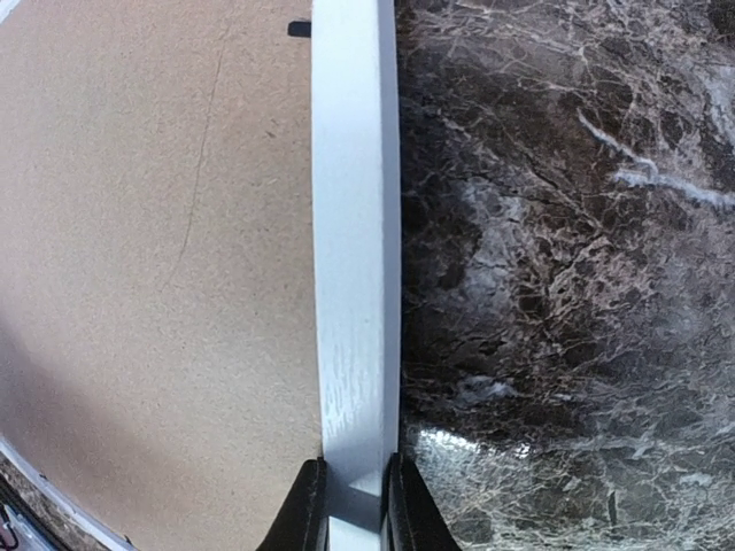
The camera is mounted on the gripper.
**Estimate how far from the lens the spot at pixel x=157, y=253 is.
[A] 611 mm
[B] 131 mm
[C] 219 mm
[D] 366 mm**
[B] 131 mm

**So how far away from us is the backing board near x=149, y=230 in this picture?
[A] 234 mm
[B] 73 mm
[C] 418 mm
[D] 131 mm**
[D] 131 mm

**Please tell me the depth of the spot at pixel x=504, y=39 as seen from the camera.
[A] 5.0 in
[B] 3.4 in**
[B] 3.4 in

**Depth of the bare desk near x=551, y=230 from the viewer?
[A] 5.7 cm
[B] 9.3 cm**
[B] 9.3 cm

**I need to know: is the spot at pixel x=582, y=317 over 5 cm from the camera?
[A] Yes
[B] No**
[A] Yes

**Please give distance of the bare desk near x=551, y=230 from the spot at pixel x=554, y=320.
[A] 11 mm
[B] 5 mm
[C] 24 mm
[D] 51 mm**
[C] 24 mm

